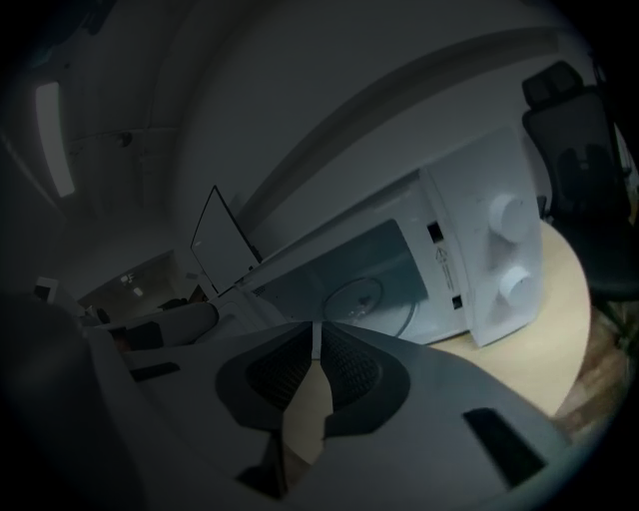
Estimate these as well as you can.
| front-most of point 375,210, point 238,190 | point 375,210 |
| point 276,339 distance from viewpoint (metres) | 0.076 |
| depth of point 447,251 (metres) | 0.137 |
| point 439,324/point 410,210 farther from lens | point 439,324 |
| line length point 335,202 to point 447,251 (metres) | 0.847 |
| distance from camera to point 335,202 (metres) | 0.921 |
